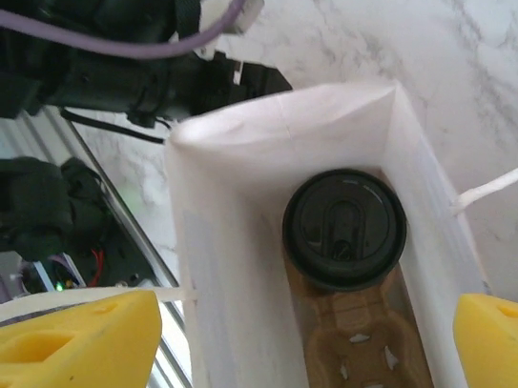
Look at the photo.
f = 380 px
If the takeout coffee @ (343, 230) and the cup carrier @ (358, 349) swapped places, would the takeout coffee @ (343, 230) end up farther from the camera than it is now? Yes.
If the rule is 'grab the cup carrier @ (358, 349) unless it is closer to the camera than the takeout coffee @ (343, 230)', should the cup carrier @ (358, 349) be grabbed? Yes.
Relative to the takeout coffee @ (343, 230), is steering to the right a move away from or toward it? Toward.
